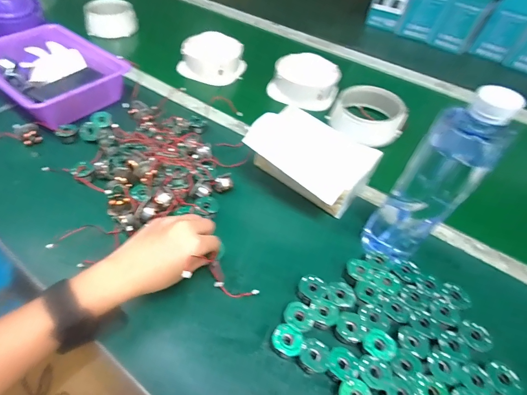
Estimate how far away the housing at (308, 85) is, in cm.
65.6
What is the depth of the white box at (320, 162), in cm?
46.3
